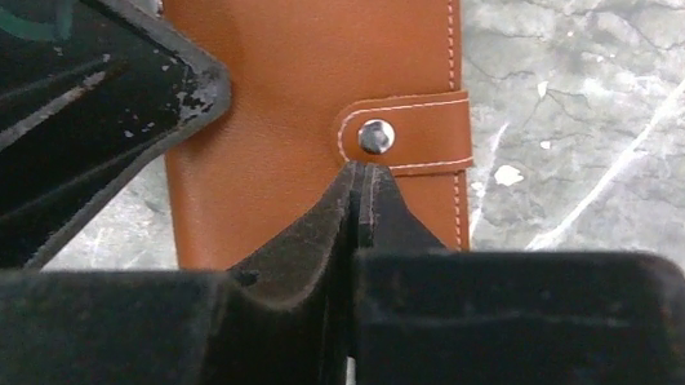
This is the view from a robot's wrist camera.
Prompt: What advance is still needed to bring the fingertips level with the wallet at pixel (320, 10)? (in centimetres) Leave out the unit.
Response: 3.2

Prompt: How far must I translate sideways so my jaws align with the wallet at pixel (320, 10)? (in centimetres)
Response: left by 1.2

